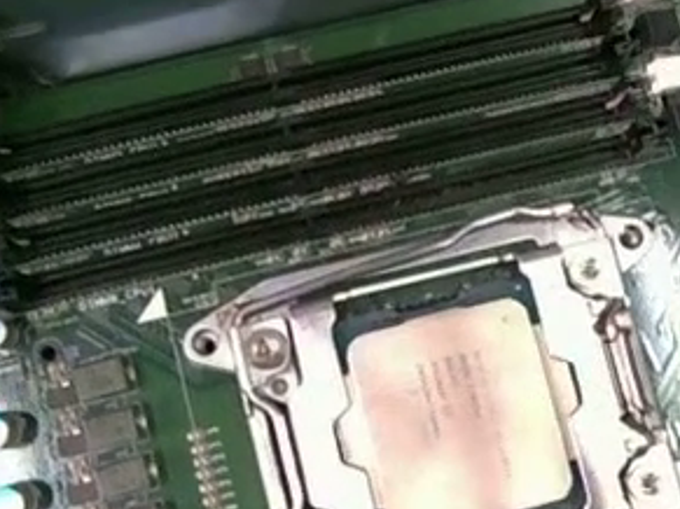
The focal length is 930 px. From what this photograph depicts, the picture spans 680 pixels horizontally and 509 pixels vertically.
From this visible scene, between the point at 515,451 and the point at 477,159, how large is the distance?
0.063 meters

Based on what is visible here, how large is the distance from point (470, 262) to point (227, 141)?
5.7 centimetres

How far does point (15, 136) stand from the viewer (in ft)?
0.660

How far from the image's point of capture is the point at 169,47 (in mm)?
208

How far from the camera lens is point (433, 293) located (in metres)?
0.193

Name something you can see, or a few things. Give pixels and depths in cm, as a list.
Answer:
- cpu (459, 423): 18.5 cm

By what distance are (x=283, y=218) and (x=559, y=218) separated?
2.31 inches

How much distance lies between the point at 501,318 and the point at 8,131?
111mm

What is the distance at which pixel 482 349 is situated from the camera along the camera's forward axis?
0.187 meters

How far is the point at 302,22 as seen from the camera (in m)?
0.208

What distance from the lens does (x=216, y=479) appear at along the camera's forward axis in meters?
0.191

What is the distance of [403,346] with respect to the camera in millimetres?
188

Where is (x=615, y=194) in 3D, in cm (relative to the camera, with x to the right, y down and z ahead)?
(6.1, -1.3, 20.2)

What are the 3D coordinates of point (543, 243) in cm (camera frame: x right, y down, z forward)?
(4.3, -0.2, 19.6)

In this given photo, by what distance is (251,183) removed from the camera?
199 millimetres
